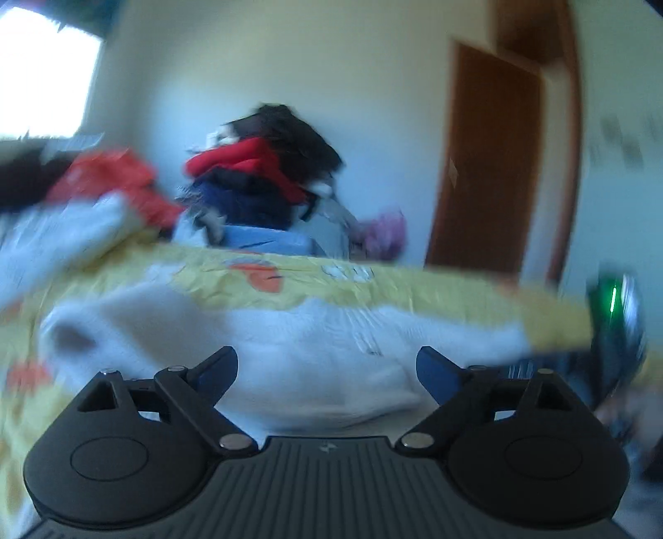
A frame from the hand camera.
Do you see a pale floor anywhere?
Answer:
nope
Locate any sweater with one point.
Answer:
(290, 344)
